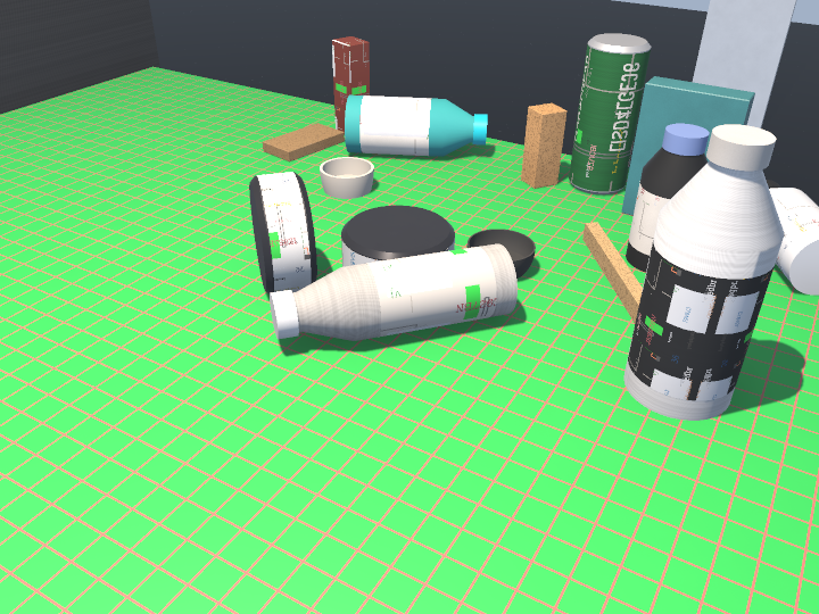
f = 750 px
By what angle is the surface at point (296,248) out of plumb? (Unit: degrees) roughly 13 degrees
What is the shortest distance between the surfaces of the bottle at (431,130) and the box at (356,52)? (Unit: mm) roughly 6 mm
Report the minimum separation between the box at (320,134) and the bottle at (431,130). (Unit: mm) roughly 10 mm
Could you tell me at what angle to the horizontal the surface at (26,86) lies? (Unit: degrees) roughly 90 degrees
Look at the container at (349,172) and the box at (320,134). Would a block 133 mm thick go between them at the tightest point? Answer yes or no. no
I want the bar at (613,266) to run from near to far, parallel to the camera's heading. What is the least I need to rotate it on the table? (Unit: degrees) roughly 6 degrees
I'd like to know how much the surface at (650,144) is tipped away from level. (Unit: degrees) roughly 90 degrees
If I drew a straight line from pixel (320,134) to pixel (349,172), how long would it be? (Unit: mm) roughly 96 mm
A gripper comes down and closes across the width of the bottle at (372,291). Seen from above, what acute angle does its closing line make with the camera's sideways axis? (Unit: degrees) roughly 71 degrees
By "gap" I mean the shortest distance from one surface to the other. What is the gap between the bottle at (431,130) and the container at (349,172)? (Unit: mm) roughly 42 mm
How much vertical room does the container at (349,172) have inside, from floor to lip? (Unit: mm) roughly 16 mm
